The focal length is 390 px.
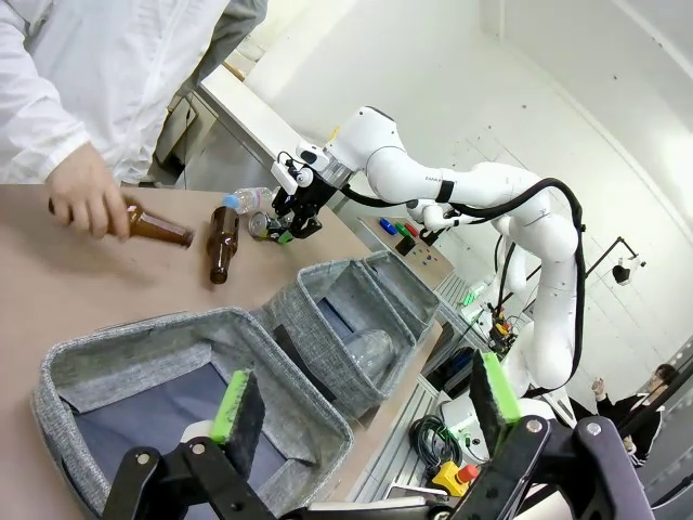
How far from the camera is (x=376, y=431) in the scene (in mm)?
581

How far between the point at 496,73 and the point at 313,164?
2921mm

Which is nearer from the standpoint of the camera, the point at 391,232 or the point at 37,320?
the point at 37,320

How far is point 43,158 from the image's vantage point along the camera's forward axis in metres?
0.34

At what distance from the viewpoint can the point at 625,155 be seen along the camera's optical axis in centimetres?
259.5

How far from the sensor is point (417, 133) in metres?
3.24

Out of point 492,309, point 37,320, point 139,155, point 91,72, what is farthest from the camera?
point 492,309

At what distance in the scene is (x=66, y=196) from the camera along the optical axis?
36.0 centimetres

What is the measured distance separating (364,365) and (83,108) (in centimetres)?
61.3

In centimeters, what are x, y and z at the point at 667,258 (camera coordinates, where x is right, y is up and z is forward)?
(272.5, 6.8, 254.1)

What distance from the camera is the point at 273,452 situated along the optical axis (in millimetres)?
420

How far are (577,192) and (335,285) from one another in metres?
2.88

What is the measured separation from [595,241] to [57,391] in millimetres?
3440

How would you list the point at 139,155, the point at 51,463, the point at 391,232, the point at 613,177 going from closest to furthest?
the point at 51,463 → the point at 139,155 → the point at 391,232 → the point at 613,177

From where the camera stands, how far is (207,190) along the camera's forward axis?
214.4 cm

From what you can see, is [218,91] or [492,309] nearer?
[218,91]

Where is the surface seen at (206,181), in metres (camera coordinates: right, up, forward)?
(-0.813, 0.490, 2.137)

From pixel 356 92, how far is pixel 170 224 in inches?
91.27

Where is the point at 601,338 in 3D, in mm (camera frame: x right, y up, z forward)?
(2189, -621, 2847)

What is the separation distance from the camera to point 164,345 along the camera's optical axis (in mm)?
397

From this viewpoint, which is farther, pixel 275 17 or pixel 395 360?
pixel 275 17

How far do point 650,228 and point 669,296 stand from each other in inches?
24.93

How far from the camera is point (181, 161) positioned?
2.42m
